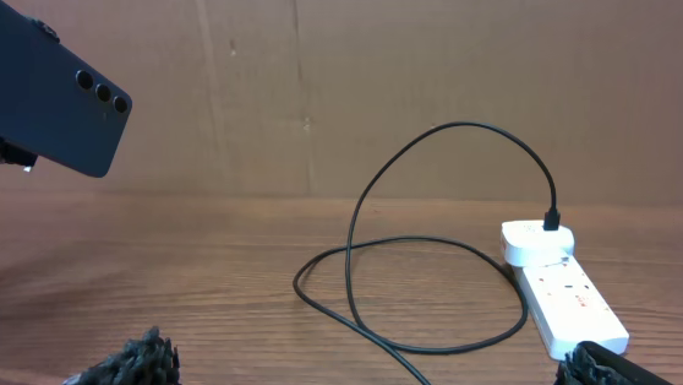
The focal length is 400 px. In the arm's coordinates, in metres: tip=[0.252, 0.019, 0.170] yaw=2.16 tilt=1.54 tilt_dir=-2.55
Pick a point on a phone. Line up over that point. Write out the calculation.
Phone: pixel (54, 99)
Spot straight below the gripper: below the image
Error right in the image ≈ -0.219 m
Error up in the image ≈ 0.197 m
Image right, in the arm's axes = (cos(yaw), sin(yaw)) = (cos(2.16), sin(2.16)) = (-0.556, 0.831)
Image up, in the arm's axes = (-sin(yaw), cos(yaw)) = (-0.831, -0.556)
Move = error right × image right + error up × image up = -0.219 × (-0.556, 0.831) + 0.197 × (-0.831, -0.556) = (-0.042, -0.292) m
Goal = tip + move = (0.252, 0.019) + (-0.042, -0.292) = (0.210, -0.273) m
Distance to move = √((-0.042)² + (-0.292)²) = 0.295 m
Already lined up (within 0.02 m)? 0.295 ≥ 0.02, so no
